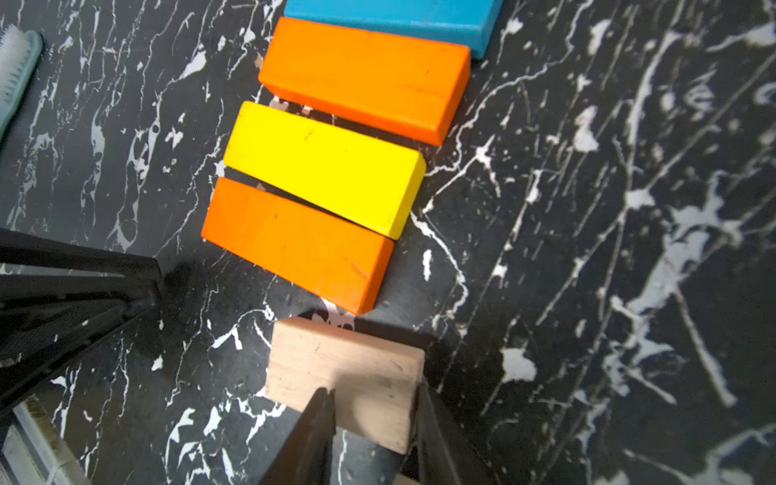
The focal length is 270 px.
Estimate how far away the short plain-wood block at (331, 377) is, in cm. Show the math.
Physical span ≈ 5.4 cm
Opposite edges: (269, 358), (415, 403)
Apparent span = √((415 - 269)² + (403 - 358)²) = 153 px
Depth = focal length · physical span / apparent span = 270 · 5.4 / 153 = 9.5 cm
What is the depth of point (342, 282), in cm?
9.8
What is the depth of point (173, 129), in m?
0.16
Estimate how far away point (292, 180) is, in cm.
10.9
